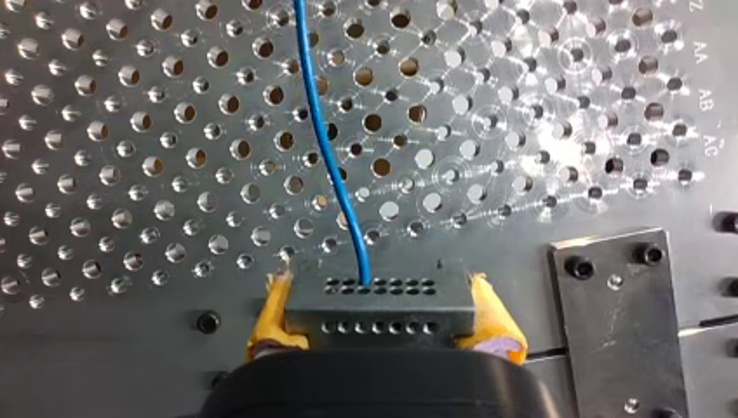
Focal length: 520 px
- viewer distance to the perforated table at pixel (523, 131): 231 mm
- the surface at (442, 319) or the surface at (84, 154) in front: the surface at (442, 319)
- farther one between the connector at pixel (380, 312) and the surface at (535, 21): the surface at (535, 21)
- Distance (the surface at (84, 154), the perforated table at pixel (523, 131)): 196 mm
- depth of the surface at (709, 56): 225 mm
- the surface at (98, 331) camera range: 248 mm
